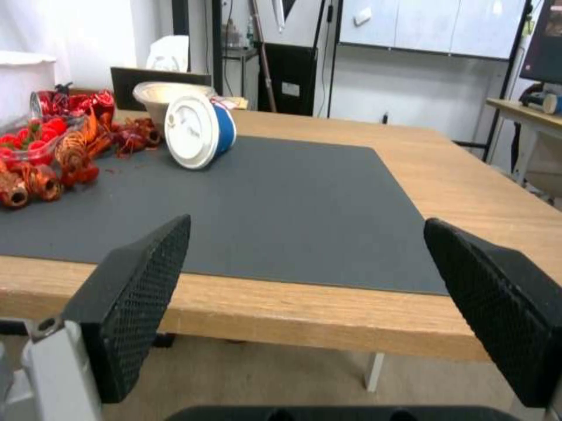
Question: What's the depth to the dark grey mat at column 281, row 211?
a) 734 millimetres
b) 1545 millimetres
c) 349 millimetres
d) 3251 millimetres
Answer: c)

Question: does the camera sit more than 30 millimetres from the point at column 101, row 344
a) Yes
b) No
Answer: a)

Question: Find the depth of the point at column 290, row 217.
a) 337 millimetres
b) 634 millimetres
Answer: a)

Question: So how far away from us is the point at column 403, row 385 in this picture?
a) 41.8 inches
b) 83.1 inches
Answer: a)

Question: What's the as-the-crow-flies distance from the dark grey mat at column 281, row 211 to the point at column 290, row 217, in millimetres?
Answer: 17 millimetres.

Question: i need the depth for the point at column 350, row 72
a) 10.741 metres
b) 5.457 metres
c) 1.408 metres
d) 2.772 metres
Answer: d)

